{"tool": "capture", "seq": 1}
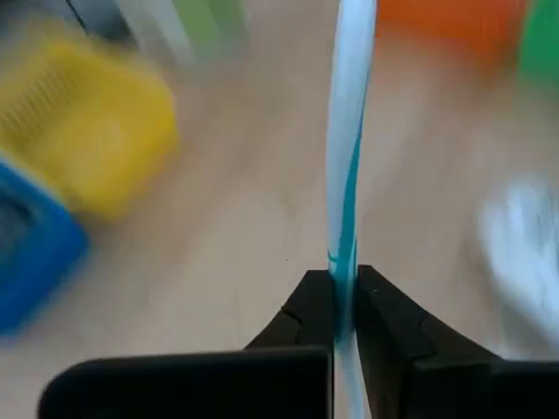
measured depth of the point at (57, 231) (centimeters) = 27.2
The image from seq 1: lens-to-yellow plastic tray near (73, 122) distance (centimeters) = 37.6
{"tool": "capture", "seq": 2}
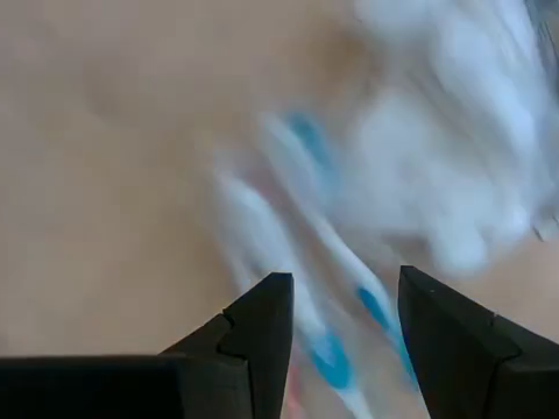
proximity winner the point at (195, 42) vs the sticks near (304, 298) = point at (195, 42)
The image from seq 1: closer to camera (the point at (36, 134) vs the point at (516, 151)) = point at (516, 151)
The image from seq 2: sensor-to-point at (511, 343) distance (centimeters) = 6.0
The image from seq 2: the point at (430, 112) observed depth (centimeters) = 16.3
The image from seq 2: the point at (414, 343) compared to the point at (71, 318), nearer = point at (414, 343)
